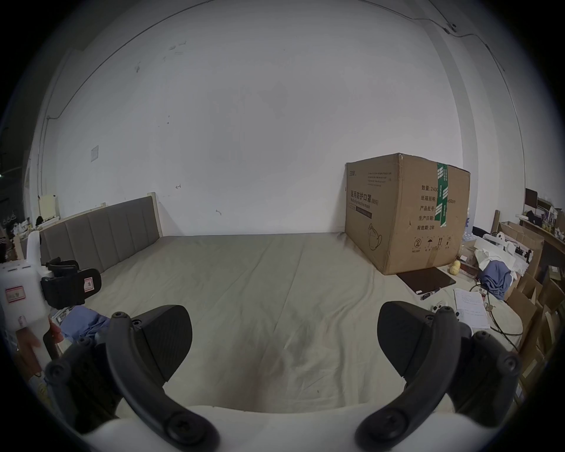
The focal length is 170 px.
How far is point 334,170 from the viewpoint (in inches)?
41.88

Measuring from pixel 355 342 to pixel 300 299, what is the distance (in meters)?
0.228

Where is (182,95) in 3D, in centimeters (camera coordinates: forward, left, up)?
(90.0, 79.5, 103.8)

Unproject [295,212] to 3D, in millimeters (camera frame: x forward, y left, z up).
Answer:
(1155, -89, 93)

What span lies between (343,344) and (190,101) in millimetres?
1624

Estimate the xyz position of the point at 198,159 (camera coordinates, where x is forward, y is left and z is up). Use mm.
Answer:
(1060, 611, 490)

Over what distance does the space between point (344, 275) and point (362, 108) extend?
3.635 ft

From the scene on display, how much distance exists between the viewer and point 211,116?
0.967m

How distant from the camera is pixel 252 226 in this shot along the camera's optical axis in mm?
1187

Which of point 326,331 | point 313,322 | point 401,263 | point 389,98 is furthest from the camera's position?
point 389,98

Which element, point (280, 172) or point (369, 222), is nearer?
point (369, 222)

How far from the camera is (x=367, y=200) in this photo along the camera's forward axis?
31.06 inches

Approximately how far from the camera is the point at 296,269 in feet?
2.294

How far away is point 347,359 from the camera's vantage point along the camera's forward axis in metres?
0.283

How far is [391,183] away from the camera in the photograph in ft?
1.806

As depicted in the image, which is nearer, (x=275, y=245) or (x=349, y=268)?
(x=349, y=268)

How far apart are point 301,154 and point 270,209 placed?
0.431 meters

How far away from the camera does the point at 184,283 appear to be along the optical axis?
1.894 ft

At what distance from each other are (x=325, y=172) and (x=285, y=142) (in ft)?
1.092

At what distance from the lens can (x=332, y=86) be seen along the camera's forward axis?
0.865m

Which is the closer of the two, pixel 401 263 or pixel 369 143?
pixel 401 263

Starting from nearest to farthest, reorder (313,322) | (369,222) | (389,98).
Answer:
(313,322) < (369,222) < (389,98)

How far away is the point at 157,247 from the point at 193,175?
580 millimetres
